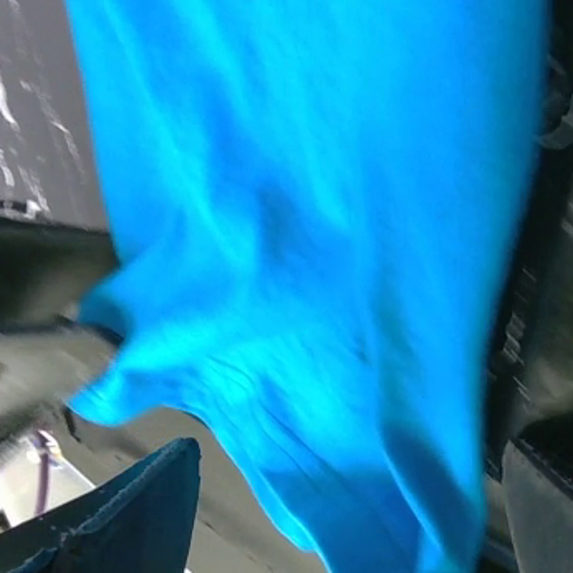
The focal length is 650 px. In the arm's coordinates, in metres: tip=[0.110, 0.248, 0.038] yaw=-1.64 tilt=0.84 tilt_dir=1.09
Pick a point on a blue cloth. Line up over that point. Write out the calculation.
Blue cloth: at (315, 128)
Where the gripper would land: (384, 430)
Gap right in the image ≈ -0.027 m
Gap up in the image ≈ 0.065 m
Image right, in the arm's axes = (cos(yaw), sin(yaw)) = (cos(-1.64), sin(-1.64)) = (-0.069, -0.998)
Image up, in the arm's axes = (-sin(yaw), cos(yaw)) = (0.998, -0.069)
Move = gap right × image right + gap up × image up = -0.027 × (-0.069, -0.998) + 0.065 × (0.998, -0.069) = (0.067, 0.022) m
Target = tip + move = (0.110, 0.248) + (0.067, 0.022) = (0.177, 0.270) m
Length of the move = √(0.067² + 0.022²) = 0.071 m
Lined up before the move (within 0.02 m)? 0.071 ≥ 0.02, so no
